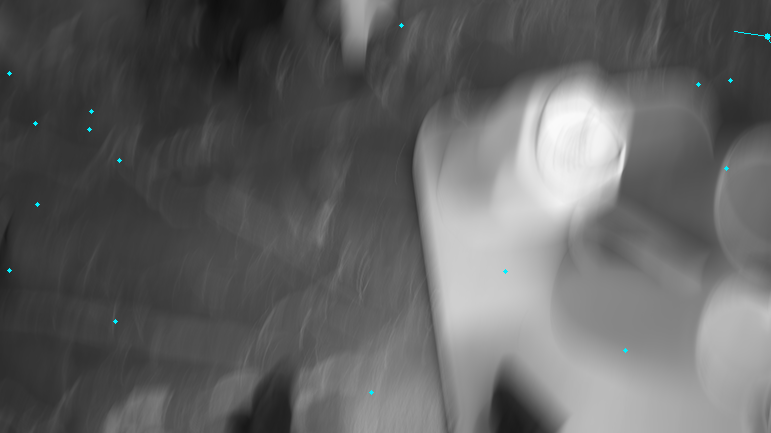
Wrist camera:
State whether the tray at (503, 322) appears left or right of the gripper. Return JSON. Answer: {"value": "right"}
